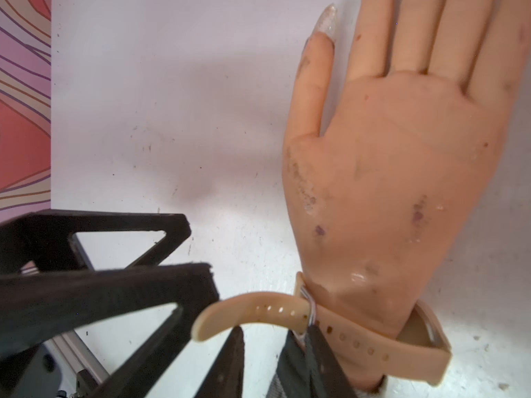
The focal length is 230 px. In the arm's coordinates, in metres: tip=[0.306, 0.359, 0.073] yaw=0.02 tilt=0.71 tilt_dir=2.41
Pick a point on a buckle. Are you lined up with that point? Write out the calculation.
Buckle: pixel (307, 311)
Where the gripper would land if lowered vertically: (330, 293)
Gap right in the image ≈ 0.008 m (measured in the arm's xy plane; from this camera angle, the point appears left of the landing spot)
Gap up in the image ≈ 0.010 m (measured in the arm's xy plane; from this camera angle, the point appears below the landing spot)
Image right, in the arm's axes = (cos(yaw), sin(yaw)) = (cos(0.02), sin(0.02)) = (1.000, 0.020)
Image up, in the arm's axes = (-sin(yaw), cos(yaw)) = (-0.020, 1.000)
Move = gap right * image right + gap up * image up = 0.008 * (1.000, 0.020) + 0.010 * (-0.020, 1.000) = (0.008, 0.010) m
Target = tip + move = (0.306, 0.359) + (0.008, 0.010) = (0.314, 0.369) m
Distance to move = sqrt(0.008^2 + 0.010^2) = 0.013 m
Lined up (within 0.02 m)? 0.013 < 0.02, so yes
